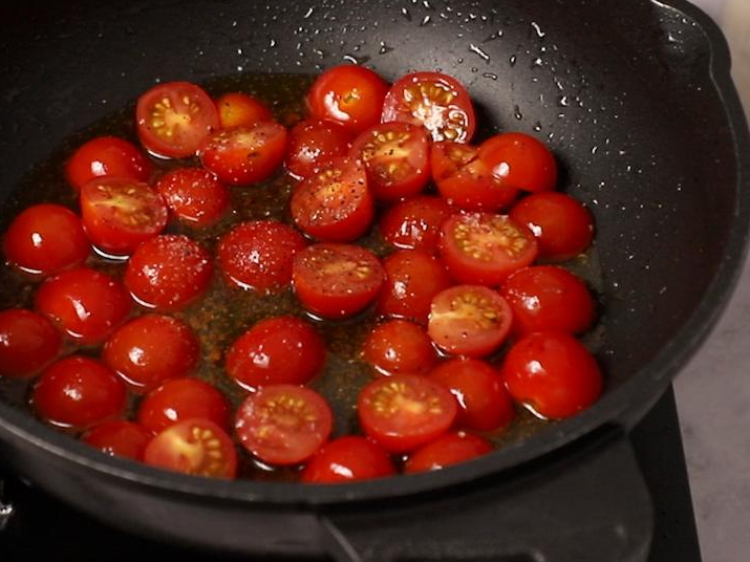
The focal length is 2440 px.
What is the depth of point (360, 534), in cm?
61.5
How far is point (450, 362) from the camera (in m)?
0.730
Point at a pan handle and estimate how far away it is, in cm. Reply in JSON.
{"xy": [501, 546], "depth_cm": 61.7}
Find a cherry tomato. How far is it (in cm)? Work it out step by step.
Position in the image: (552, 373)
Opposite edges: (504, 358), (601, 391)
Apparent size = sqrt((601 - 504)**2 + (391 - 358)**2) = 102 px
Real size ~ 3.0 cm
Distance = focal length * real size / apparent size = 2440 * 3.0 / 102 = 71.8 cm
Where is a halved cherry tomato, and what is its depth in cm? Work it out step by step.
Position in the image: (485, 247)
Opposite edges: (437, 244), (537, 252)
Apparent size = sqrt((537 - 437)**2 + (252 - 244)**2) = 100 px
Real size ~ 3.1 cm
Distance = focal length * real size / apparent size = 2440 * 3.1 / 100 = 75.6 cm
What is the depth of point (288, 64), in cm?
83.4
